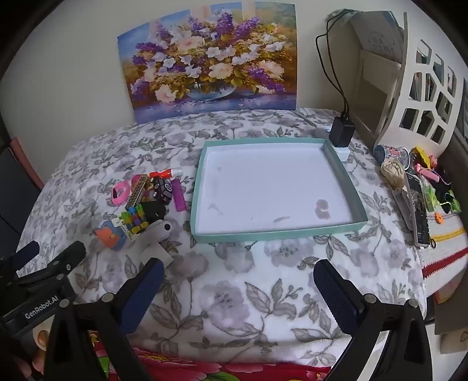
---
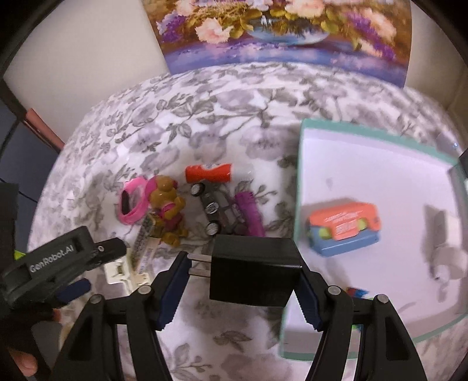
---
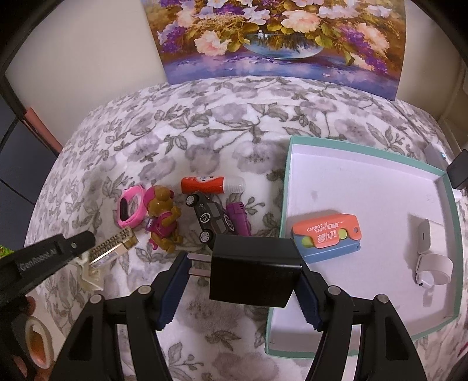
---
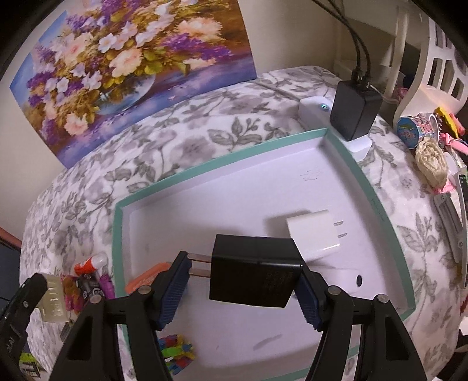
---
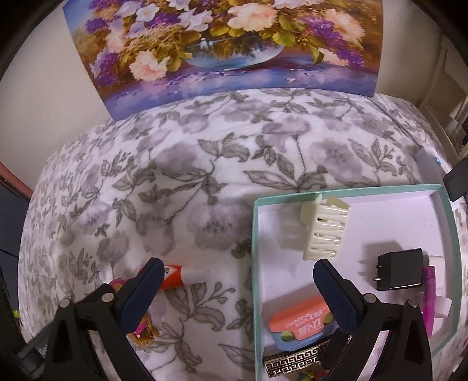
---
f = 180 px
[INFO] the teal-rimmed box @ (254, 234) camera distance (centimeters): 15.0
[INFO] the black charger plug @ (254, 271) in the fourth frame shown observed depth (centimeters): 9.4
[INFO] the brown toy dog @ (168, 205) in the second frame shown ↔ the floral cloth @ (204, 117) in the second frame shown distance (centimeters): 15.5
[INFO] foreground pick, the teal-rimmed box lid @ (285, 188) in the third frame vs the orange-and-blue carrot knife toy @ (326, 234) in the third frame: orange-and-blue carrot knife toy
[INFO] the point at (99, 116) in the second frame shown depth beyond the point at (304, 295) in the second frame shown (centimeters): 32.6
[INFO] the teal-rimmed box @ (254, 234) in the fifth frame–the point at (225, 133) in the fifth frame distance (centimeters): 15.7
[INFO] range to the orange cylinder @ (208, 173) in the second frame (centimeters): 18.5
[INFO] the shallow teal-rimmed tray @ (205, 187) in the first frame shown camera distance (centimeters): 34.7
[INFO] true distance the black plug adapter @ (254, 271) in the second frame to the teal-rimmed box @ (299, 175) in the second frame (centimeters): 9.9
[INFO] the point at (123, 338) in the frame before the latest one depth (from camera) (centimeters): 15.3
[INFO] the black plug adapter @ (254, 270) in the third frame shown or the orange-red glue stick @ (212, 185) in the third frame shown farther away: orange-red glue stick
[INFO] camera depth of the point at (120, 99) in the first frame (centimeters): 52.7
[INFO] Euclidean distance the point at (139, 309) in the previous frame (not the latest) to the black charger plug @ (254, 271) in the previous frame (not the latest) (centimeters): 6.3
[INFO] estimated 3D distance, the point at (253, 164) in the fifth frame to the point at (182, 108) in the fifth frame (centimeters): 19.4
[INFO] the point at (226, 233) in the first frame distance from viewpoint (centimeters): 28.8
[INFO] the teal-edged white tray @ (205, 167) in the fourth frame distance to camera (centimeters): 20.0
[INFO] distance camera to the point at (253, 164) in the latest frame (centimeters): 21.1
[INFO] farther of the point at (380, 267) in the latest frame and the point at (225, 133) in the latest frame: point at (225, 133) in the latest frame
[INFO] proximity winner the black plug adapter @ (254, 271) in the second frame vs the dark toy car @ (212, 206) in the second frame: black plug adapter
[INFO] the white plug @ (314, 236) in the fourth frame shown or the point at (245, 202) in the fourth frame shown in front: white plug @ (314, 236) in the fourth frame shown
